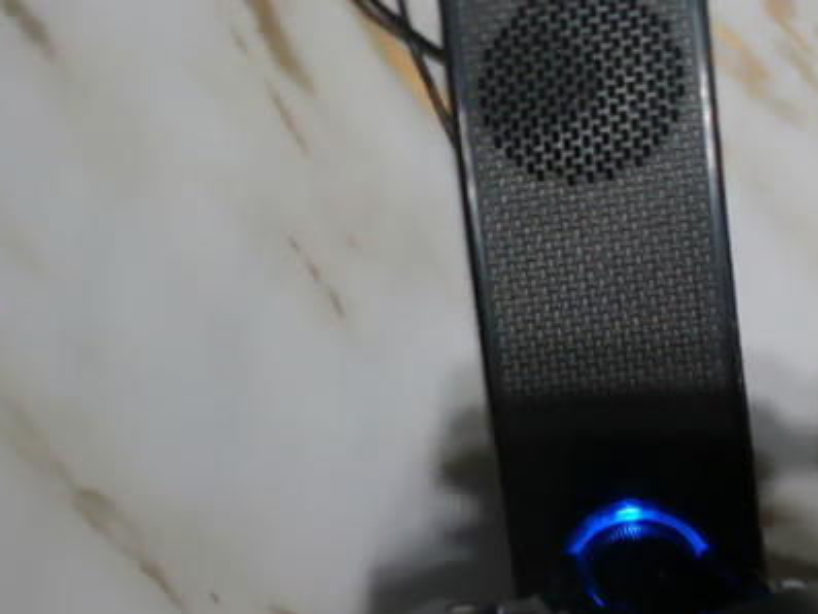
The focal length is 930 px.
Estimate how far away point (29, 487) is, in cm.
28.6
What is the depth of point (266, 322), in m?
0.276
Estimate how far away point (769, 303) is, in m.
0.265
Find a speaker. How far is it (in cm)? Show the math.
Pixel: (582, 73)
Endpoints: (477, 300), (729, 274)
Size in pixels = √((729 - 477)² + (300 - 274)²) = 253 px
Physical size ≈ 6.0 cm
Distance = focal length × physical size / size in pixels = 930 × 6.0 / 253 = 22.1 cm
